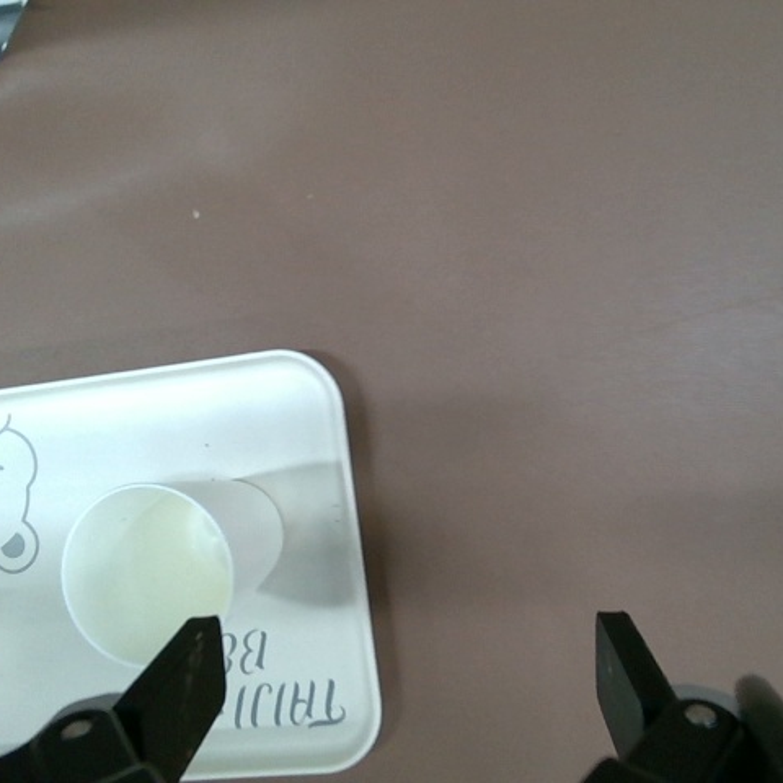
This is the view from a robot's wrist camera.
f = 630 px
(1) What's the left-right and up-down distance between where the gripper is pointing and the tray seen at [25, 455]?
a: 231 mm left; 2 mm up
b: 231 mm right; 2 mm up
Solution: a
(2) Relative to my gripper, is the cup seen at [159, 555] on the left or the right?
a: right
b: left
Solution: b
(3) Ignoring left-right and up-down, how far ahead of the fingers along the approach axis is the tray seen at [25, 455]?
a: 339 mm
b: 198 mm
c: 583 mm
Solution: b
(4) Give the along-axis distance from the fingertip plane to the cup seen at [159, 555].
a: 179 mm
b: 45 mm
c: 90 mm
Solution: a
